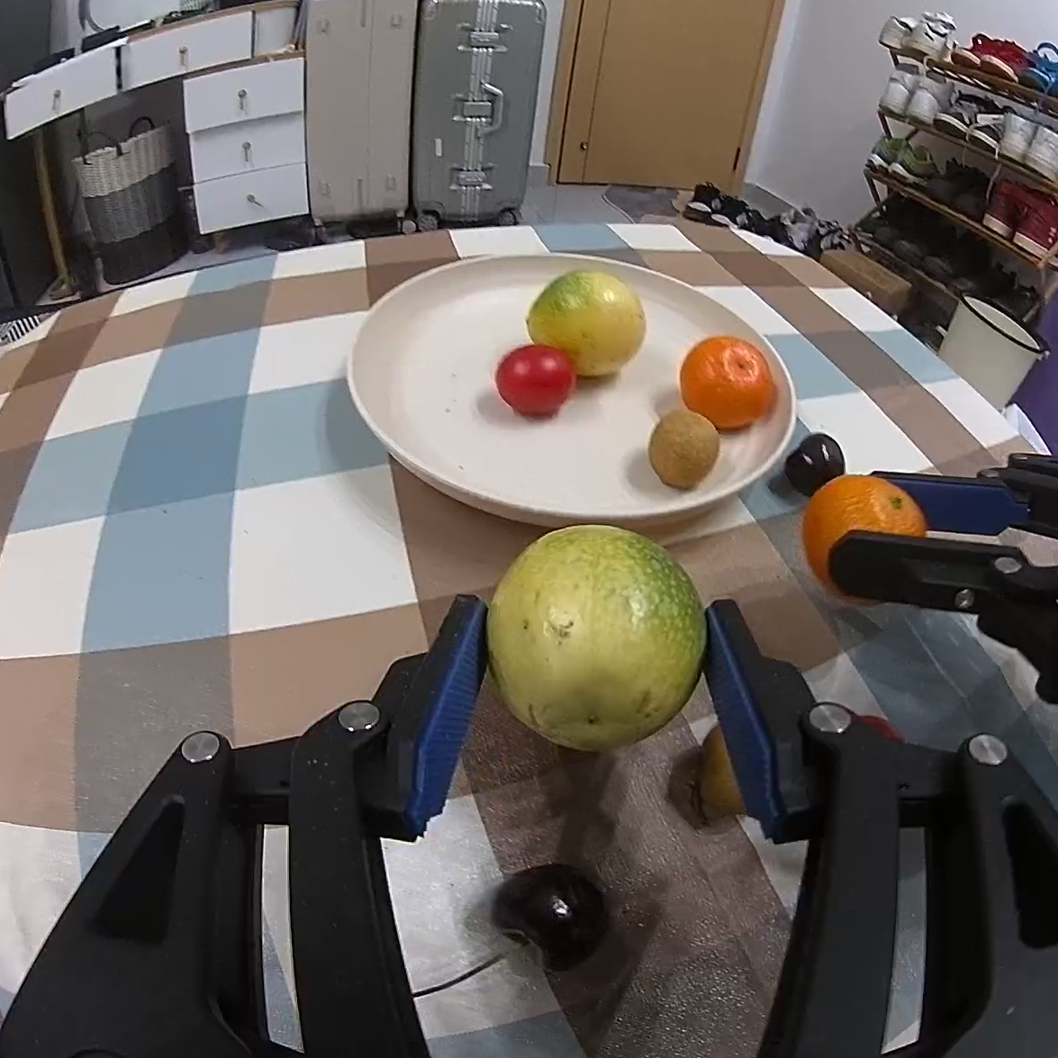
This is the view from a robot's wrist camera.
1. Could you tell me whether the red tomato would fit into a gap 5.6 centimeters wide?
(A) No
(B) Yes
B
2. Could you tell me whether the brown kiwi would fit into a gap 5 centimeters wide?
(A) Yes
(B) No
A
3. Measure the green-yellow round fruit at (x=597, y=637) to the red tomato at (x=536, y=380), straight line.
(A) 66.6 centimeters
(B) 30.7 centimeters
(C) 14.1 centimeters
C
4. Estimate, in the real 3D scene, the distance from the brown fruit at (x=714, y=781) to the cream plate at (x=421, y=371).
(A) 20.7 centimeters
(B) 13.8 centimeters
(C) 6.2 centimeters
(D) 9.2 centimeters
A
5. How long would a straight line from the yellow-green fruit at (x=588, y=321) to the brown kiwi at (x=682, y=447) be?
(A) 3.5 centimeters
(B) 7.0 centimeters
B
